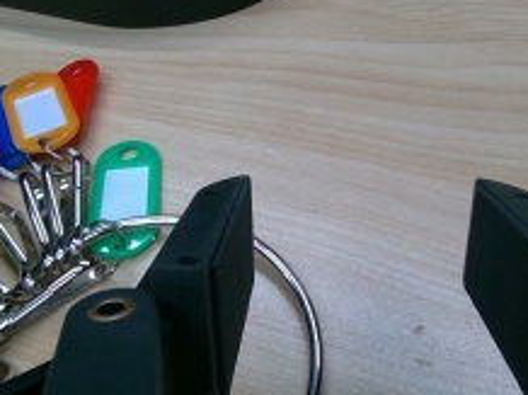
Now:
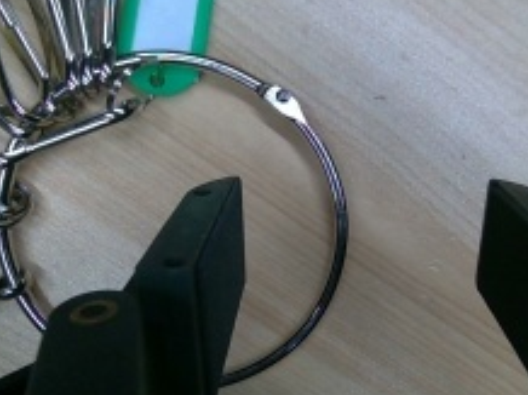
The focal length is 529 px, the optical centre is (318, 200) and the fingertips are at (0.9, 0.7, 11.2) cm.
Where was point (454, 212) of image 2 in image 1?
[413, 277]
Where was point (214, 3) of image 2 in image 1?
[161, 187]
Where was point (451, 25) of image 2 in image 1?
[352, 149]
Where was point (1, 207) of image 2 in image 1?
out of view
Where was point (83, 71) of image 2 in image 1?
[57, 250]
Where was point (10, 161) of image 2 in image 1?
out of view
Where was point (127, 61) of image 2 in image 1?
[94, 232]
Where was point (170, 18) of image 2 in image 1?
[127, 203]
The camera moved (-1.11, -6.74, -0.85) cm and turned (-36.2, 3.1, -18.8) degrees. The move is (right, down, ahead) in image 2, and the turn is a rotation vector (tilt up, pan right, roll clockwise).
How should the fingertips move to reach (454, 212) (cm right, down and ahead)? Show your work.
In image 1: (413, 277)
Lens distortion: small
Without the rotation = (413, 277) rotated by (36.2, -3.1, 18.8) degrees = (418, -46)
Parallax in y = -46 − 212 = -258 px
Pixels from centre = -46 − 200 = -246 px
Depth = (focal length × move down − pixels from centre × move ahead) / parallax = (529 × (-6.74) − (-246) × (-0.85)) / (-258) = (-3565.46 − 209.1) / (-258) = -3774.56 / (-258) = 14.6 cm
Right of the camera = (x − centre x) × depth / focal length = (454 − 318) × 14.6 / 529 = 3.8 cm
Down from the camera = (y − centre y) × depth / focal length = (212 − 200) × 14.6 / 529 = 0.3 cm
From the fingertips = (right, down, depth) − fingertips = (3.8, 0.3, 14.6) − (0.9, 0.7, 11.2) = (2.9, -0.4, 3.4) cm
Would closing now pinch that exact spot? no
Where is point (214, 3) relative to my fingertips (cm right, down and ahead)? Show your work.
In image 1: (161, 187)
Lens distortion: small
Without the rotation = (161, 187) rotated by (36.2, -3.1, 18.8) degrees = (160, -288)
Parallax in y = -288 − 3 = -291 px
Pixels from centre = -288 − 200 = -488 px
Depth = (focal length × move down − pixels from centre × move ahead) / parallax = (529 × (-6.74) − (-488) × (-0.85)) / (-291) = (-3565.46 − 414.8) / (-291) = -3980.26 / (-291) = 13.7 cm
Right of the camera = (x − centre x) × depth / focal length = (214 − 318) × 13.7 / 529 = -2.7 cm
Down from the camera = (y − centre y) × depth / focal length = (3 − 200) × 13.7 / 529 = -5.1 cm
From the fingertips = (right, down, depth) − fingertips = (-2.7, -5.1, 13.7) − (0.9, 0.7, 11.2) = (-3.6, -5.8, 2.5) cm
Would closing now pinch that exact spot? no
